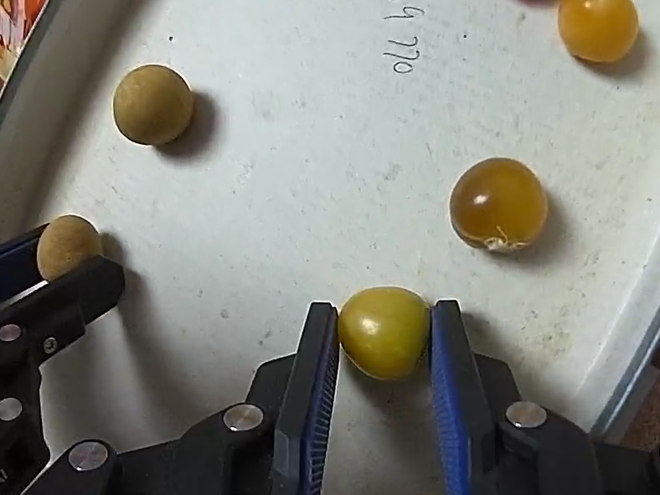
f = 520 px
**Question:** If this photo were flipped vertically, which side would the amber tomato at (497, 204) be on, left or right?
**Answer:** right

**Question:** Which vertical rule-of-thirds line is the amber tomato at (497, 204) farther from: left or right?
**Answer:** left

**Question:** Going from the bottom of the image toward the top, which do you get to later: the yellow cherry tomato at (383, 331) or the amber tomato at (497, 204)?
**Answer:** the amber tomato

